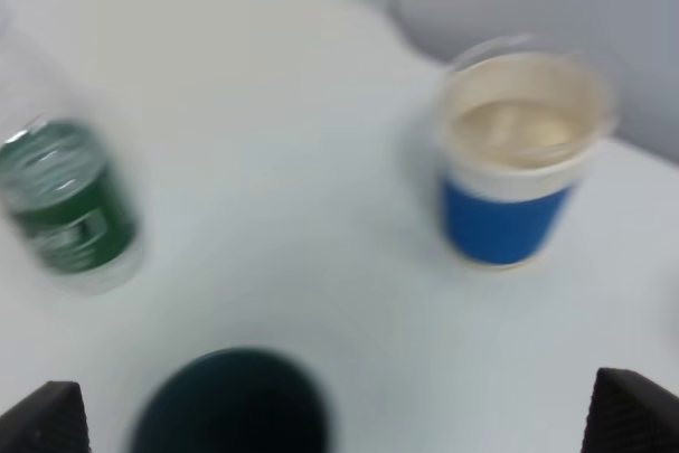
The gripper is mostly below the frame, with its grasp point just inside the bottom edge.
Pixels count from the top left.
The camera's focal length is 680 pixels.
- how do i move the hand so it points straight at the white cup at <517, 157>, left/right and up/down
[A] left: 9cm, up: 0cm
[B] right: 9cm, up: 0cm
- B
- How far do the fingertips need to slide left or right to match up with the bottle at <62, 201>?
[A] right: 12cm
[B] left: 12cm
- B
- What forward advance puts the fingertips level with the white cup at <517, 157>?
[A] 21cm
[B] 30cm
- A
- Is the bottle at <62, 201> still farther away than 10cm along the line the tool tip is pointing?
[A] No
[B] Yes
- B
